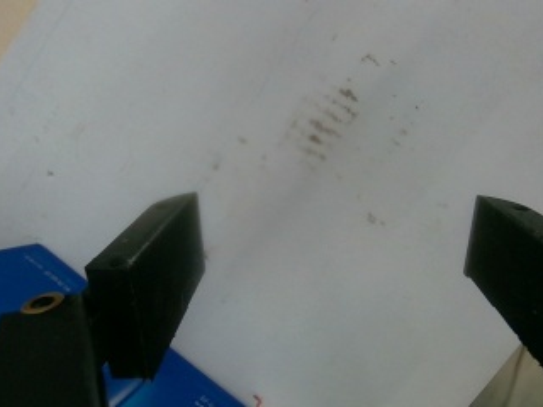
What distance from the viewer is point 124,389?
0.26 metres

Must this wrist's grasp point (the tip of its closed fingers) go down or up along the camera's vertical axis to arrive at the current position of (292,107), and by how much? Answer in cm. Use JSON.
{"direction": "up", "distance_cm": 8.6}

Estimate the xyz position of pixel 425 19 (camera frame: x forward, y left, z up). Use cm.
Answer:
(28.4, -12.3, 14.7)

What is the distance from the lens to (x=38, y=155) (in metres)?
0.34

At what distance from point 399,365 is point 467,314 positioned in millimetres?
71

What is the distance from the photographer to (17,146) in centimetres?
33.7

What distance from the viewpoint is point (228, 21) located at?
1.003 ft

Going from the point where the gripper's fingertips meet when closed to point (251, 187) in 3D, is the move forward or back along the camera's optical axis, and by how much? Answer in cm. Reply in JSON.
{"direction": "forward", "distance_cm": 19.8}

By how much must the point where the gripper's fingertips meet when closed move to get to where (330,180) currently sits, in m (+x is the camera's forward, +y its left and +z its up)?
(0.189, -0.030, 0.026)

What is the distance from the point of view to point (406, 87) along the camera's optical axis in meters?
0.29

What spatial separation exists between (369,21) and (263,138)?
12.7 cm

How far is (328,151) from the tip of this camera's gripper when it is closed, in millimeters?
197

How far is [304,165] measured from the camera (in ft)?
1.00

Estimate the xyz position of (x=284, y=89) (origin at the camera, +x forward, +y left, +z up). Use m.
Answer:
(0.302, -0.011, 0.094)

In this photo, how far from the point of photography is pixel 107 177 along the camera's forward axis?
328 mm

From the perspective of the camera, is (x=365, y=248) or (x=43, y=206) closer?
(x=365, y=248)

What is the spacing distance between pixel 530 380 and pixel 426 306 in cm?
10.7

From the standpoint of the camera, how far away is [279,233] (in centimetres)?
31.0

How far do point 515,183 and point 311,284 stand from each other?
0.18 metres

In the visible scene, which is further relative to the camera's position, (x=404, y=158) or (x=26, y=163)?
(x=26, y=163)

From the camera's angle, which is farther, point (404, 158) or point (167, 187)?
point (167, 187)

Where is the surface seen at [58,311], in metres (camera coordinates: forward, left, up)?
(0.066, 0.037, -0.019)

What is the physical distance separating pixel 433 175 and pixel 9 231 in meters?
0.37

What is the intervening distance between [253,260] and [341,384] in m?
0.13

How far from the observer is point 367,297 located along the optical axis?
30.3 centimetres
